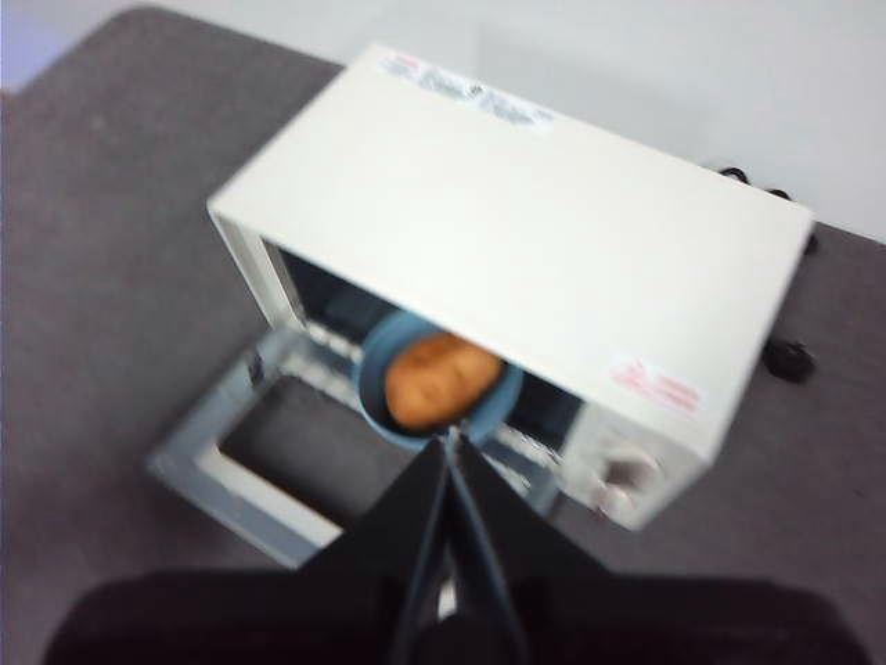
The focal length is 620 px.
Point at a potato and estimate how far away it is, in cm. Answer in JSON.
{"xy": [440, 374], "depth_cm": 43.4}
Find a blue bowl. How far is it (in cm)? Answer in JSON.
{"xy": [402, 329], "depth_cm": 46.2}
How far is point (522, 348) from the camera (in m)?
0.364
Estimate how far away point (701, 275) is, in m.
0.391
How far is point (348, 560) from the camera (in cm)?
8.1
